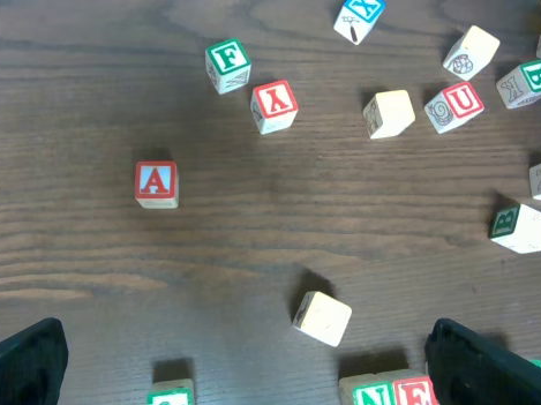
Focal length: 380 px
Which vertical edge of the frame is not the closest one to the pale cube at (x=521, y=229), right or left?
left
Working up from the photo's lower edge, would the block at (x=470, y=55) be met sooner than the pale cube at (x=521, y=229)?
no
